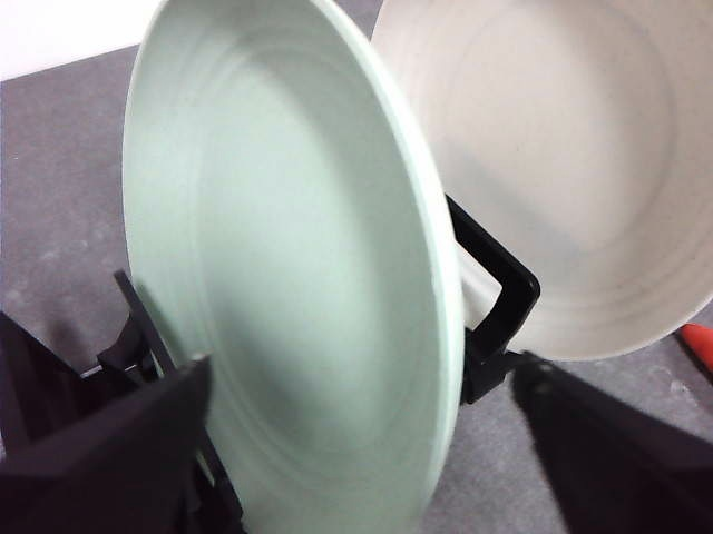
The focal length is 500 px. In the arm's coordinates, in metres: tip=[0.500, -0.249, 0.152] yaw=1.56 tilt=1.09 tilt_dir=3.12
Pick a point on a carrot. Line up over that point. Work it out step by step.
Carrot: pixel (696, 336)
Where the gripper would land: (362, 429)
Offset right in the image ≈ 0.191 m
Offset up in the image ≈ 0.095 m
Image right, in the arm's axes = (cos(yaw), sin(yaw)) = (cos(1.56), sin(1.56)) = (0.011, 1.000)
Image up, in the arm's axes = (-sin(yaw), cos(yaw)) = (-1.000, 0.011)
Move = offset right × image right + offset up × image up = 0.191 × (0.011, 1.000) + 0.095 × (-1.000, 0.011) = (-0.093, 0.192) m
Goal = tip + move = (0.500, -0.249) + (-0.093, 0.192) = (0.407, -0.057) m
Length of the move = √((-0.093)² + 0.192²) = 0.213 m
Lined up already (within 0.02 m)? 0.213 ≥ 0.02, so no
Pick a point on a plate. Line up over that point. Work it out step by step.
Plate: pixel (563, 111)
Where the gripper would land: (362, 429)
Offset right in the image ≈ 0.087 m
Offset up in the image ≈ 0.130 m
Image right, in the arm's axes = (cos(yaw), sin(yaw)) = (cos(1.56), sin(1.56)) = (0.011, 1.000)
Image up, in the arm's axes = (-sin(yaw), cos(yaw)) = (-1.000, 0.011)
Move = offset right × image right + offset up × image up = 0.087 × (0.011, 1.000) + 0.130 × (-1.000, 0.011) = (-0.129, 0.088) m
Goal = tip + move = (0.500, -0.249) + (-0.129, 0.088) = (0.371, -0.161) m
Length of the move = √((-0.129)² + 0.088²) = 0.156 m
Lined up already (within 0.02 m)? 0.156 ≥ 0.02, so no
